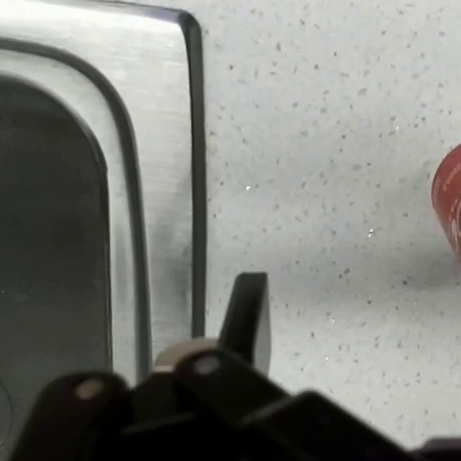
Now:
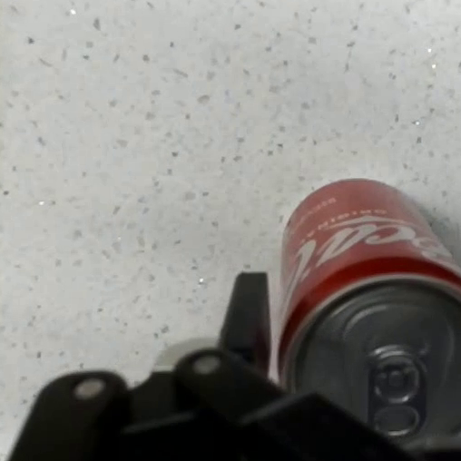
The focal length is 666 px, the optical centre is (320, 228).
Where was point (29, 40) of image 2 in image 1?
[230, 67]
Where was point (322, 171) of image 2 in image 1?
[457, 134]
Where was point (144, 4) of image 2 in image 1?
[312, 26]
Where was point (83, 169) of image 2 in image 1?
[277, 157]
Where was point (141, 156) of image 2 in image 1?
[318, 141]
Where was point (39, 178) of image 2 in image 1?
[245, 168]
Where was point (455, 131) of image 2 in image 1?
out of view
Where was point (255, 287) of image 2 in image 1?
on the gripper
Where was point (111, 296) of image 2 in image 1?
[304, 250]
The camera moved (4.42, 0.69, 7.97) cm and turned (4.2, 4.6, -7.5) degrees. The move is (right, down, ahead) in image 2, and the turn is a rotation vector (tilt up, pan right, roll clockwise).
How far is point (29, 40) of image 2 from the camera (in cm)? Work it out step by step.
Match in image 1: (230, 67)
Lens distortion: small
With the camera's turn undone = (230, 67) rotated by (-4.2, -4.6, 7.5) degrees = (196, 102)
Parallax in x = 196 − 29 = 167 px
Pixels from centre = 196 − 320 = -124 px
Depth = (focal length × move right − pixels from centre × move ahead) ÷ parallax = (666 × 4.42 − (-124) × 7.97) ÷ 167 = (2943.72 − (-988.28)) ÷ 167 = 3932 ÷ 167 = 23.5 cm
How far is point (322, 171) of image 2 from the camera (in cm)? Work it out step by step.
Match in image 1: (457, 134)
Lens distortion: small
With the camera's turn undone = (457, 134) rotated by (-4.2, -4.6, 7.5) degrees = (409, 199)
Parallax in x = 409 − 322 = 87 px
Pixels from centre = 409 − 320 = 89 px
Depth = (focal length × move right − pixels from centre × move ahead) ÷ parallax = (666 × 4.42 − 89 × 7.97) ÷ 87 = (2943.72 − 709.33) ÷ 87 = 2234.39 ÷ 87 = 25.7 cm
